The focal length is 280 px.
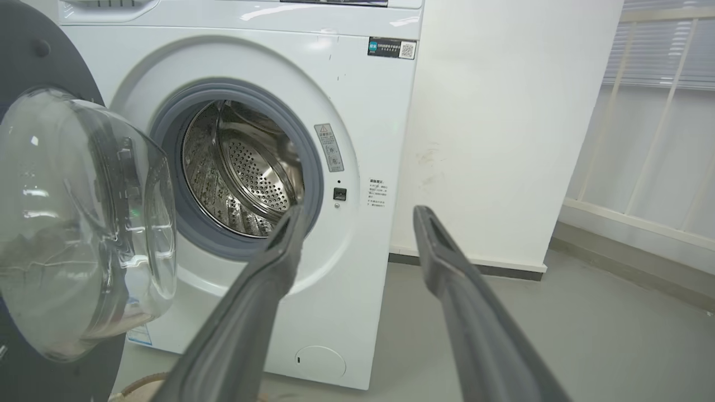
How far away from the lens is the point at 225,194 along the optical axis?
0.762 meters

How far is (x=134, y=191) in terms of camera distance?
308mm

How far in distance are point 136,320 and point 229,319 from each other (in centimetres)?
31.1

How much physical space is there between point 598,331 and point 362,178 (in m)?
0.992

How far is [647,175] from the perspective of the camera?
1203 mm

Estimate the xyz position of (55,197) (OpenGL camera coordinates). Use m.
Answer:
(-0.246, 0.001, -0.218)

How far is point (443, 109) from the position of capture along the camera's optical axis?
3.092ft

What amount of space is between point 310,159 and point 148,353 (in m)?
0.663

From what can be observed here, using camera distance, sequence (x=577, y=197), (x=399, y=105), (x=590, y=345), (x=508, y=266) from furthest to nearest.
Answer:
(x=577, y=197), (x=508, y=266), (x=590, y=345), (x=399, y=105)

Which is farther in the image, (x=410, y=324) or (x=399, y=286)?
(x=399, y=286)

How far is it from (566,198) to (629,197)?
9.99 inches

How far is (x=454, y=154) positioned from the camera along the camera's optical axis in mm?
988

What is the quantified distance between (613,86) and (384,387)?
5.226ft

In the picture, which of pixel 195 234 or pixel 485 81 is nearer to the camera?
pixel 195 234

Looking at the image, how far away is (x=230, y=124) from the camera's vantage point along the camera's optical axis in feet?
2.702

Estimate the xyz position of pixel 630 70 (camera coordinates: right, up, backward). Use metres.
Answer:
(1.231, 0.573, -1.162)

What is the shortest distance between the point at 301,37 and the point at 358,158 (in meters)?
0.192

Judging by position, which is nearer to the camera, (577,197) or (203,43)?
(203,43)

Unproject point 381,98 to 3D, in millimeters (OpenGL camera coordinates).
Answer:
(39, 147, -404)

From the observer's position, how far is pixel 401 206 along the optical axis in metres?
1.069

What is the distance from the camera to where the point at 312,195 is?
48.7 cm

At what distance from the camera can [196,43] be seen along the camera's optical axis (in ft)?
1.404

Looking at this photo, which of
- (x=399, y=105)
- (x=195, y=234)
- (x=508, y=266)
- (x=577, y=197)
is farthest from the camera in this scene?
(x=577, y=197)
